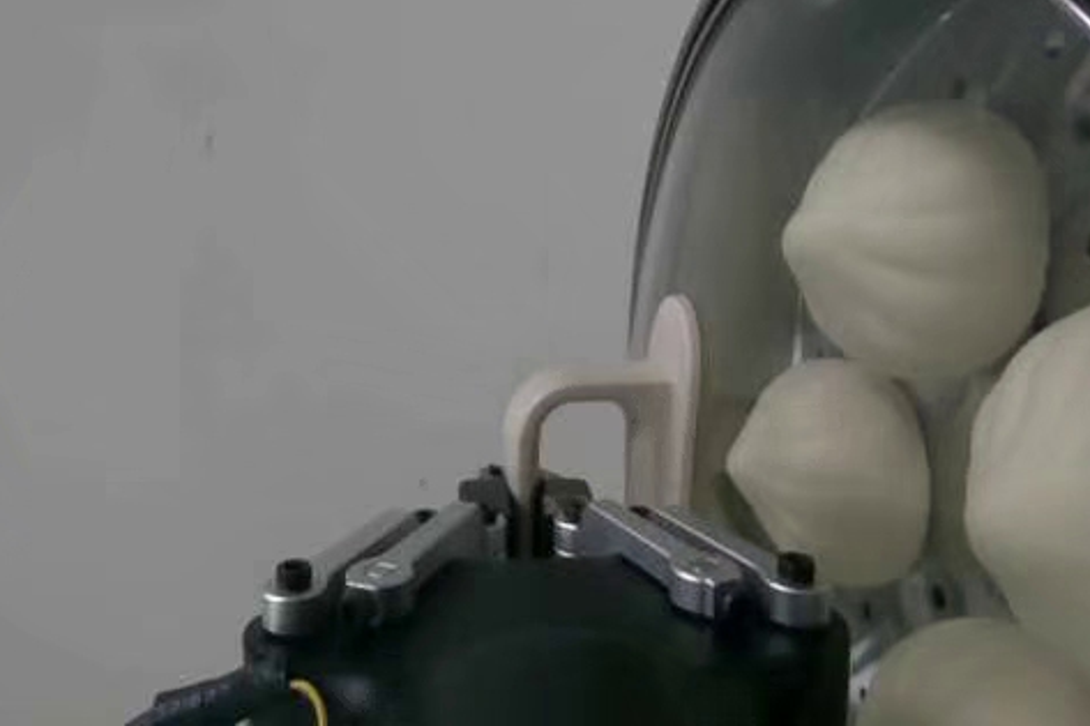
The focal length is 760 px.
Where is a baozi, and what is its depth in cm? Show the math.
Pixel: (918, 227)
Endpoints: (914, 104), (914, 376)
Size in the image = 376 − 104 = 272 px
True size ≈ 7.4 cm
Depth = focal length × true size ÷ size in the image = 760 × 7.4 ÷ 272 = 20.7 cm
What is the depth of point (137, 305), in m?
0.502
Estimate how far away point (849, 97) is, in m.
0.242
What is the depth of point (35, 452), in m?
0.511
